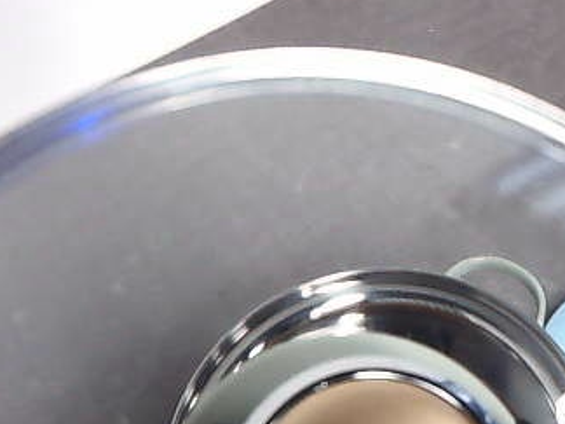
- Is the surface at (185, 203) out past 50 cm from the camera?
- yes
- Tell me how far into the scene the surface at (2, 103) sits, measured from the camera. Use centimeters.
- 81.1 cm
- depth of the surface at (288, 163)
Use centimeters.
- 74.2 cm
